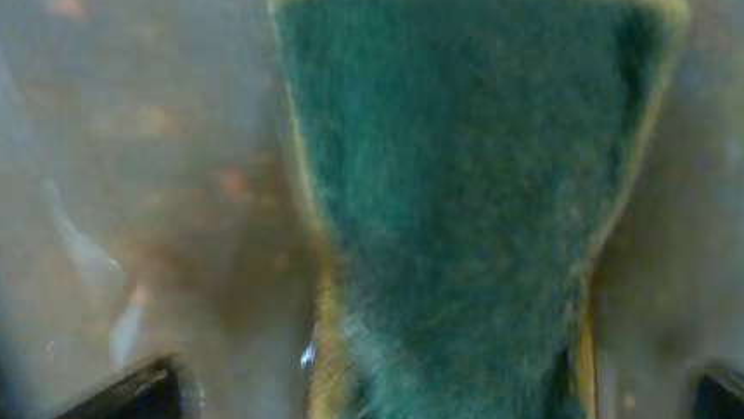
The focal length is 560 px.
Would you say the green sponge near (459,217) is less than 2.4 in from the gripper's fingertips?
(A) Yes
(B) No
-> (A) Yes
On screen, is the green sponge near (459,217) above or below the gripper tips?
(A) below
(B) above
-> (B) above
